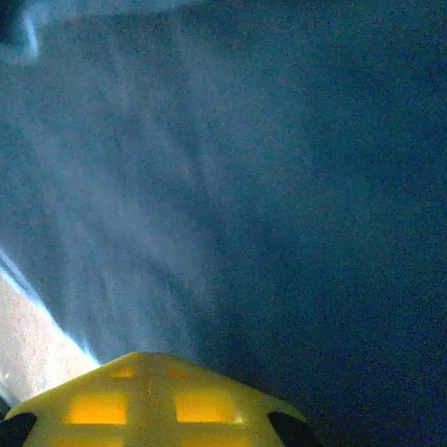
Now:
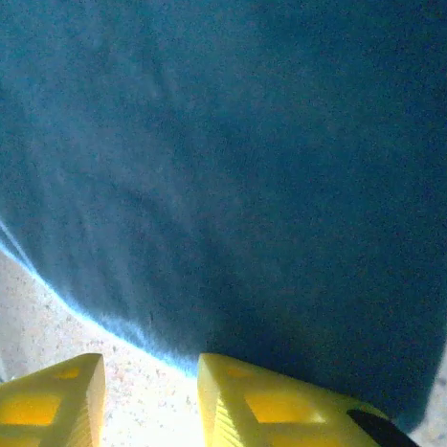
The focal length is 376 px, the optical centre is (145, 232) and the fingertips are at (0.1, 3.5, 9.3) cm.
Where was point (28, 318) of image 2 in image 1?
[28, 327]
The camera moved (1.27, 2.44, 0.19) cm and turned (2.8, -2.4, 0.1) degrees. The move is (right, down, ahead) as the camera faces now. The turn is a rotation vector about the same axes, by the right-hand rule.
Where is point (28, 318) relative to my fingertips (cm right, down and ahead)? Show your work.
Match in image 1: (28, 327)
Lens distortion: small
Corrected for the turn = (28, 327) rotated by (-2.8, 2.4, -0.1) degrees = (44, 346)
Shift in y = 346 - 318 = 28 px
Pixels from centre = 346 - 232 = 114 px
Depth = (focal length * move down - pixels from centre * move ahead) / shift = (376 * 2.44 - 114 * 0.19) / 28 = (917.44 - 21.66) / 28 = 895.78 / 28 = 32.0 cm
Right of the camera = (x - centre x) * depth / focal length = (28 - 145) * 32.0 / 376 = -10.0 cm
Down from the camera = (y - centre y) * depth / focal length = (318 - 232) * 32.0 / 376 = 7.3 cm
Offset = (right, down, depth) - fingertips = (-10.0, 7.3, 32.0) - (0.1, 3.5, 9.3) = (-10.1, 3.8, 22.7) cm
Between the fingers? no
